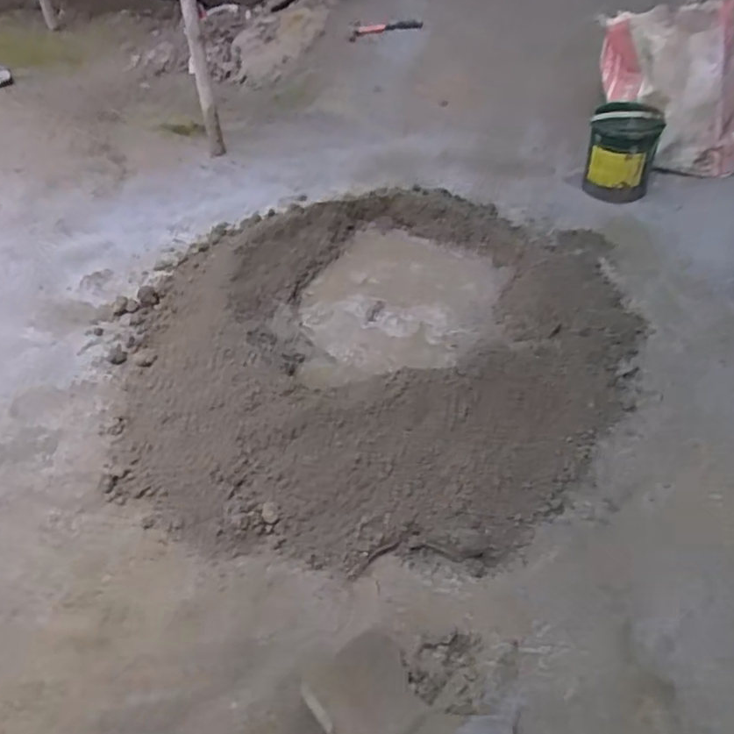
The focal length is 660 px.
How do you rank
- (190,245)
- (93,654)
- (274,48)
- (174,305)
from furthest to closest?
(274,48)
(190,245)
(174,305)
(93,654)

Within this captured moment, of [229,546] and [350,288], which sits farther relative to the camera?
[350,288]

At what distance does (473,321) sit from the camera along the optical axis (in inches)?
49.69

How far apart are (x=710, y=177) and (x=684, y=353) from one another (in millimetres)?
583

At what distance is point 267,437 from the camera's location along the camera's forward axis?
41.97 inches

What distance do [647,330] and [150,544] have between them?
97.1 cm

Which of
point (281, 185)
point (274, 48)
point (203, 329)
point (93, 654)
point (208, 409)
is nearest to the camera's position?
point (93, 654)

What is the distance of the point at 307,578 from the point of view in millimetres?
972

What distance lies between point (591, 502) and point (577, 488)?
1.11 inches

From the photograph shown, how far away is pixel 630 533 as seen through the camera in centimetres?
99.5

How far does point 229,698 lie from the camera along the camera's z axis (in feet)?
2.81

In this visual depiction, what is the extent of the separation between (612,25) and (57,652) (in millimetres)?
1648

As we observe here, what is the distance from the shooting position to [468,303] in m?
1.31

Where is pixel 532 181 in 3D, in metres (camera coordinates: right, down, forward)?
(0.410, -0.460, 1.644)

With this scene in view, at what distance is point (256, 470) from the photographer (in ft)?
3.47

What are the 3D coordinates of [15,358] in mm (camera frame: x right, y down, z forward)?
(-745, -19, 1400)

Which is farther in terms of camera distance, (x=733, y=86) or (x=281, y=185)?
(x=281, y=185)

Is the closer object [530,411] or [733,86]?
[530,411]

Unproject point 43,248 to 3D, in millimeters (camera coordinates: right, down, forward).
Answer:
(-850, -311, 1734)

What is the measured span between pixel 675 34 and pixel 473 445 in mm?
1023

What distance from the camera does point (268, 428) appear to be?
1071mm

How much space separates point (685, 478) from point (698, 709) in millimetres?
355

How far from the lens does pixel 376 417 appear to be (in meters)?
1.05
